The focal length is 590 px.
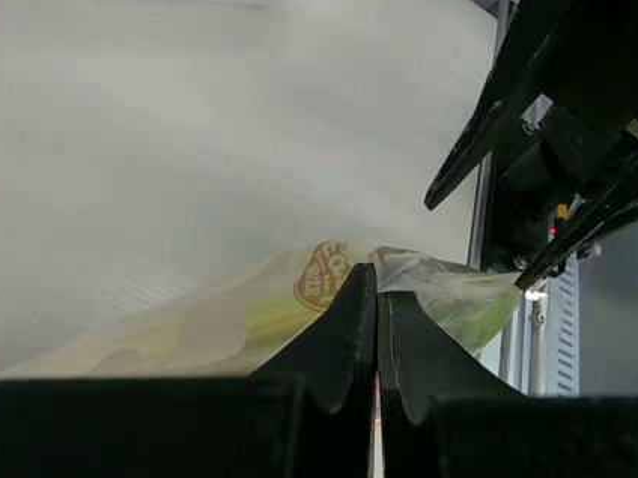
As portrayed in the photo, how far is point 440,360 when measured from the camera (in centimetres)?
8.9

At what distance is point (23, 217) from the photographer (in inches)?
14.28

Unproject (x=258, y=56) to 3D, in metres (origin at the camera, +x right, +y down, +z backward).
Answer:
(-0.051, -0.155, -0.497)

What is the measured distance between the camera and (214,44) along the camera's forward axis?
481mm

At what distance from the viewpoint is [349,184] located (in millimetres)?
486

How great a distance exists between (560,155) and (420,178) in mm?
123

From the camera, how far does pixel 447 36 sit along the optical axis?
2.094 ft

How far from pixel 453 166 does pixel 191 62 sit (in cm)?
31.0

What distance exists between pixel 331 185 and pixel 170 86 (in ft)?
0.473

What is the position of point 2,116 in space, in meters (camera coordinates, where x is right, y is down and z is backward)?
(-0.198, -0.077, -0.381)

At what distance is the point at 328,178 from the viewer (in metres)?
0.478

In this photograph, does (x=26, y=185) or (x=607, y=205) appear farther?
(x=26, y=185)

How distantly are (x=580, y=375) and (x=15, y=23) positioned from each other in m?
0.527

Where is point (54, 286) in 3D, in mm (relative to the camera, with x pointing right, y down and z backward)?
(-152, 27, -355)

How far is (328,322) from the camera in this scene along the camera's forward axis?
0.350ft

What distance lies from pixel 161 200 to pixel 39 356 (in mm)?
122

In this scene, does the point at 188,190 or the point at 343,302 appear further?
the point at 188,190

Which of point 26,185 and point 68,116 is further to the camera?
point 68,116

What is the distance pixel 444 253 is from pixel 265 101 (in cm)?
19.8

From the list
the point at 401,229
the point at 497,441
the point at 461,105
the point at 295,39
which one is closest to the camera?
the point at 497,441

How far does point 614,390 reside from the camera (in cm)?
52.5

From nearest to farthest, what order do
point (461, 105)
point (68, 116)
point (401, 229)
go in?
point (68, 116), point (401, 229), point (461, 105)

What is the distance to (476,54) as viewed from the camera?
65.0 centimetres
